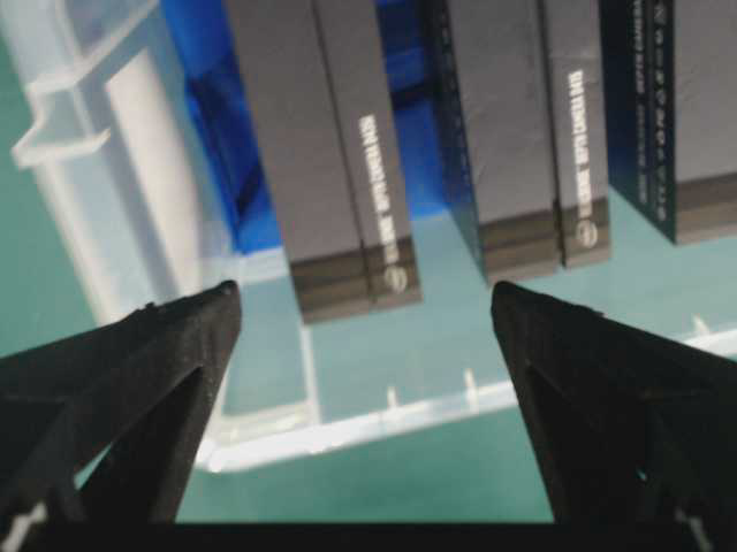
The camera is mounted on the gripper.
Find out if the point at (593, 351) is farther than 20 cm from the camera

no

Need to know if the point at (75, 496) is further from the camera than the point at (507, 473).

no

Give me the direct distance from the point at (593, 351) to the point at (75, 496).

Close to 7.6 cm.

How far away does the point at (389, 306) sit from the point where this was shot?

Looks like 31.1 cm.

